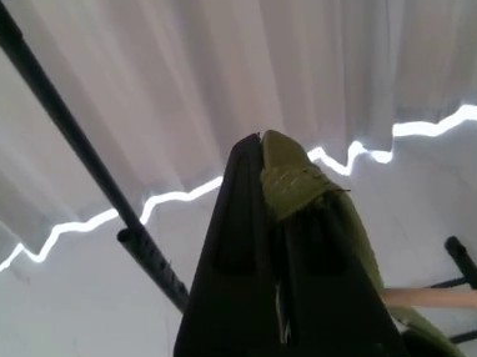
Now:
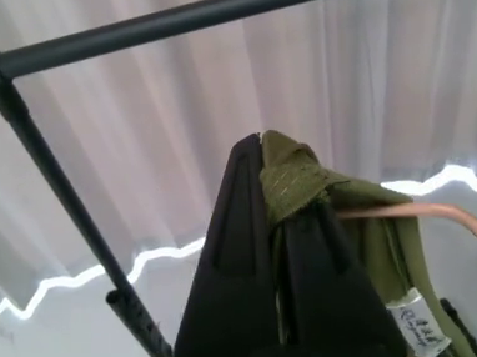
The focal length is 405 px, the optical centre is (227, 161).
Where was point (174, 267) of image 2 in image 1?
[183, 210]
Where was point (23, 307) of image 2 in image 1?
[36, 251]
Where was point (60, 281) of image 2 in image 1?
[71, 226]
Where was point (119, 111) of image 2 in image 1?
[121, 50]
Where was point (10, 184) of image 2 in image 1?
[14, 129]
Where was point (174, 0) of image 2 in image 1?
out of view
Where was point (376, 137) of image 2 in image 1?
[390, 75]
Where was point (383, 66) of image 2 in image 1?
out of view
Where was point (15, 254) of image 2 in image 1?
[25, 199]
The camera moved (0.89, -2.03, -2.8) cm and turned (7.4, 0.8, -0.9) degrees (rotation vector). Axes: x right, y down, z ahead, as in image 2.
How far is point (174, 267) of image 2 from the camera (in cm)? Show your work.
In image 1: (183, 210)
Lens distortion: small
Corrected for the turn = (183, 210) rotated by (-7.4, -0.8, 0.9) degrees = (175, 264)
Parallax in y = 264 - 267 = -3 px, too small to triangulate
Depth ≈ 150.2 cm
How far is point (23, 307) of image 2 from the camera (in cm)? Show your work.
In image 1: (36, 251)
Lens distortion: small
Corrected for the turn = (36, 251) rotated by (-7.4, -0.8, 0.9) degrees = (20, 305)
Parallax in x = 20 - 23 = -3 px, too small to triangulate
Depth ≈ 147.1 cm
